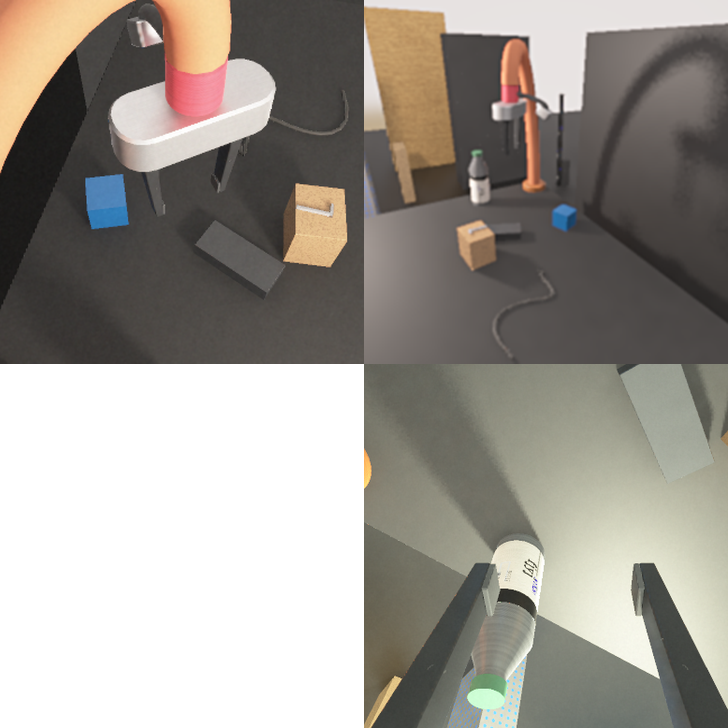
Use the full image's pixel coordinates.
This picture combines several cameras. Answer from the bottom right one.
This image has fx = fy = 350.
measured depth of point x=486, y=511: 417 mm
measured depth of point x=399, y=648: 1664 mm
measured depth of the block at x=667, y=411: 305 mm
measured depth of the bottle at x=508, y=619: 322 mm
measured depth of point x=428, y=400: 348 mm
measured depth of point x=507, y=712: 1390 mm
